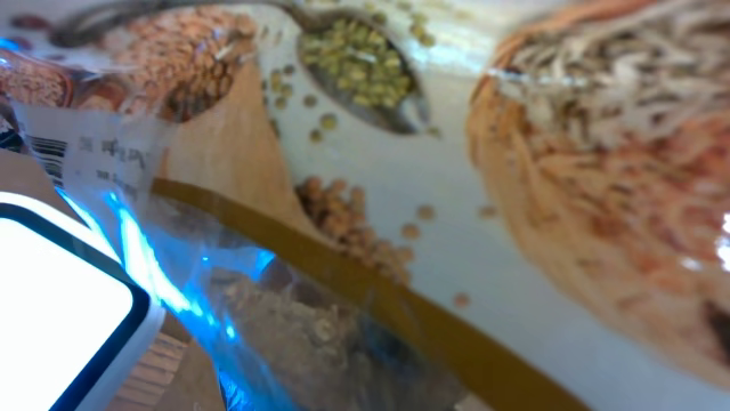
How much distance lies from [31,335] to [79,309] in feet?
0.048

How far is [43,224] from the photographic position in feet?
0.468

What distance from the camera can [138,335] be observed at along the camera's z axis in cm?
14.4

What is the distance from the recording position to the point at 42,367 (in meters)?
0.121

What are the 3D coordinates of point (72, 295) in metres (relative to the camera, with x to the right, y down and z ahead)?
(-0.108, 0.034, 0.137)

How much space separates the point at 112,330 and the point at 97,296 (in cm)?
1.5

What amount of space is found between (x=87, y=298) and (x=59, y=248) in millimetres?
23

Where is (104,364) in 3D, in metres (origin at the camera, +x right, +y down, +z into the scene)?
(-0.093, 0.058, 0.132)

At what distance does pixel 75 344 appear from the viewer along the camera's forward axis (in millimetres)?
130

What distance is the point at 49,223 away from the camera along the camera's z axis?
144mm

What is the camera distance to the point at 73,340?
13.0 centimetres

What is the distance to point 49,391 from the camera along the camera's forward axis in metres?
0.119

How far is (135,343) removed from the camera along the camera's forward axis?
0.465 feet

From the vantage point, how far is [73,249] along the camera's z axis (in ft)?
0.474

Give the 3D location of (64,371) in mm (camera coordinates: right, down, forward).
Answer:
(-101, 57, 124)

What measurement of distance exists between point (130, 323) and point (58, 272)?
0.032 meters
